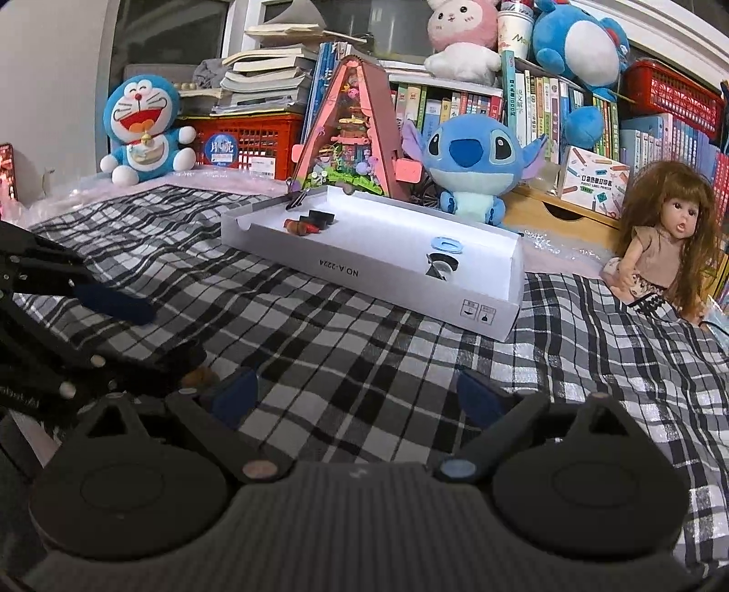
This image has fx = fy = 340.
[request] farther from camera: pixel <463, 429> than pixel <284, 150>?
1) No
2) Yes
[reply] 1
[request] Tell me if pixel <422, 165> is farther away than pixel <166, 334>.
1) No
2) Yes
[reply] 2
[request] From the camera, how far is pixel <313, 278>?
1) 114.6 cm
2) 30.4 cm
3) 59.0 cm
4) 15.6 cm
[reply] 2
